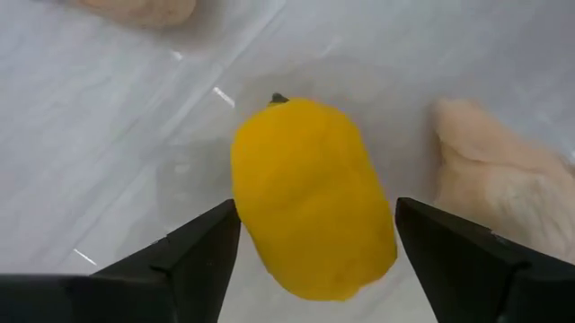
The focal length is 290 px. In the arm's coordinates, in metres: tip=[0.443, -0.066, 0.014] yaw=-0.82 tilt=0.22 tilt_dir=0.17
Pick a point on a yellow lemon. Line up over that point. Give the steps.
Yellow lemon: pixel (312, 205)
Going straight down, the gripper lands at: (316, 214)
Offset right in the picture ~ -0.005 m
Offset up in the picture ~ 0.010 m
Picture right, in the arm's axes = (cos(yaw), sin(yaw)) = (cos(-0.82), sin(-0.82)) = (0.682, -0.731)
Picture up, in the arm's axes = (-sin(yaw), cos(yaw)) = (0.731, 0.682)
Move = offset right * picture right + offset up * picture up = -0.005 * (0.682, -0.731) + 0.010 * (0.731, 0.682) = (0.004, 0.010) m
Goal = tip + move = (0.443, -0.066) + (0.004, 0.010) = (0.447, -0.056) m
Distance to move = sqrt(0.004**2 + 0.010**2) = 0.011 m
Lined up before the move (within 0.02 m)? 0.011 < 0.02, so yes
